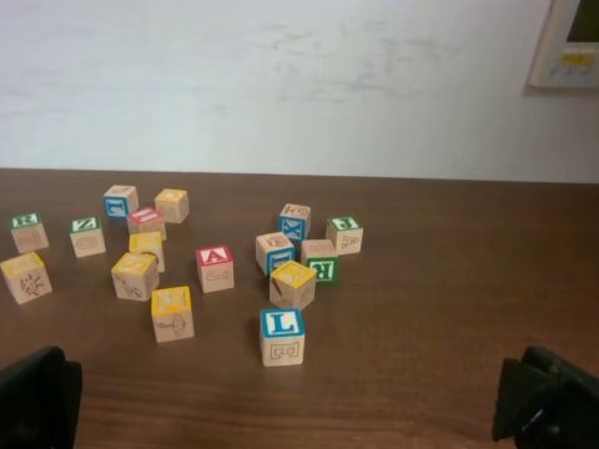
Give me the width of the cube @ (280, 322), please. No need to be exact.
It measures about 3 centimetres.
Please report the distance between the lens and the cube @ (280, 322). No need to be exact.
Maybe 30 centimetres.
